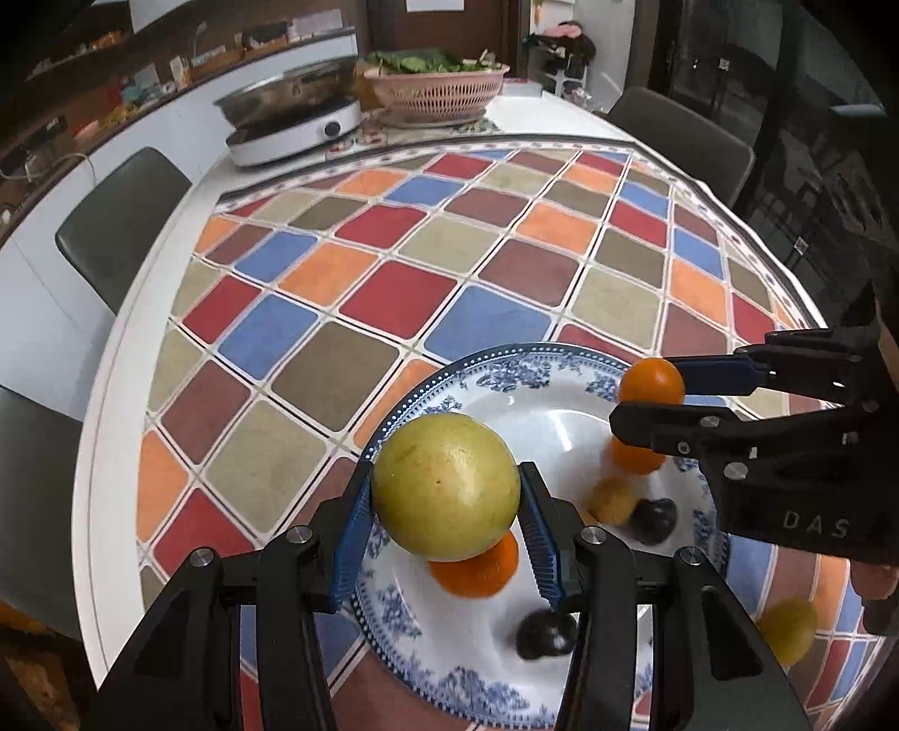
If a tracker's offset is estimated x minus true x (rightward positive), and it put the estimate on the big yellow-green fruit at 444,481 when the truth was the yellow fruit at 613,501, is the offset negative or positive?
Negative
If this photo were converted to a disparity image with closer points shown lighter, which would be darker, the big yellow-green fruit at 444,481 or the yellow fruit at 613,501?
The yellow fruit
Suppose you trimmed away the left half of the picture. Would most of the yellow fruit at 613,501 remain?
Yes
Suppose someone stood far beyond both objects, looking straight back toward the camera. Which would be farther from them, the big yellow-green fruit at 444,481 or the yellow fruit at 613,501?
The big yellow-green fruit
